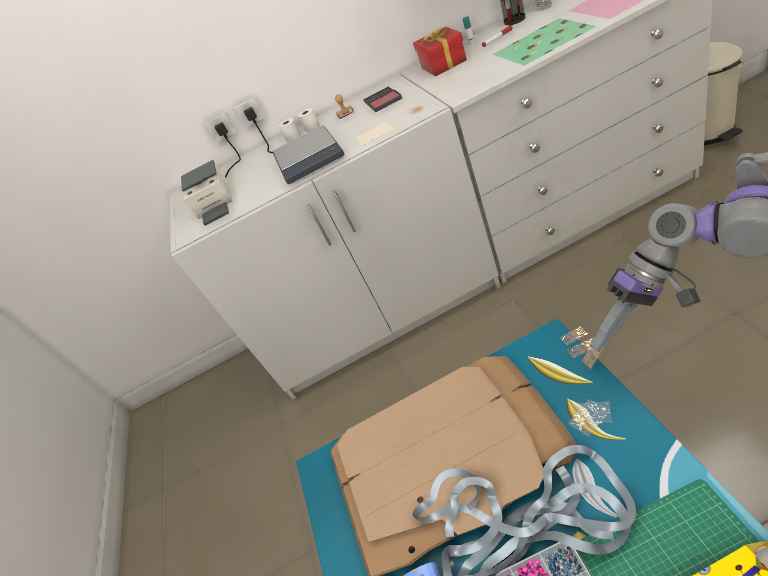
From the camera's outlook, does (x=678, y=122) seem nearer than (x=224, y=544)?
No

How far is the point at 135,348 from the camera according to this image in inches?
91.09

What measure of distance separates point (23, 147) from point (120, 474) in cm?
133.2

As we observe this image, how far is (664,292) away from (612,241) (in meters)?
0.347

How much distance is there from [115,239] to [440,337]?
1.341 meters

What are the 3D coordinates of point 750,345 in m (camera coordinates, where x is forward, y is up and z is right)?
(1.638, -0.182, 1.162)

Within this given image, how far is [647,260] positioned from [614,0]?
1.394 m

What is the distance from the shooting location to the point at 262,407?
219.4 centimetres

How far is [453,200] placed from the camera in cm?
184.9

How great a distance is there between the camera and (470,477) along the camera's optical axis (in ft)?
2.753

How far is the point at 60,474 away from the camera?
1867 mm

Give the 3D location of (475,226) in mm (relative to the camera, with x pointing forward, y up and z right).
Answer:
(1947, 232, 345)

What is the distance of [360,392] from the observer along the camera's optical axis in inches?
81.30

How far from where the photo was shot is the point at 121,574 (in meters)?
1.861

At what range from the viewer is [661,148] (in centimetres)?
205.5

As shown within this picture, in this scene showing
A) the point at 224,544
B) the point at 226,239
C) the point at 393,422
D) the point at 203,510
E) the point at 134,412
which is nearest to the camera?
the point at 393,422

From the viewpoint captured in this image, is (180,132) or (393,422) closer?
(393,422)

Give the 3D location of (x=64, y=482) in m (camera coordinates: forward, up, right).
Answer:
(1.866, -0.702, -1.154)

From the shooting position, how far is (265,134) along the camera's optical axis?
77.98 inches

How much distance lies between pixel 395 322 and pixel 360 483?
118.7cm

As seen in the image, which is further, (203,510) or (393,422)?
(203,510)

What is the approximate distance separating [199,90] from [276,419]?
4.225 ft

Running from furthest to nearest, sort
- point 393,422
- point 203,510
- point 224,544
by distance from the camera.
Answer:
1. point 203,510
2. point 224,544
3. point 393,422
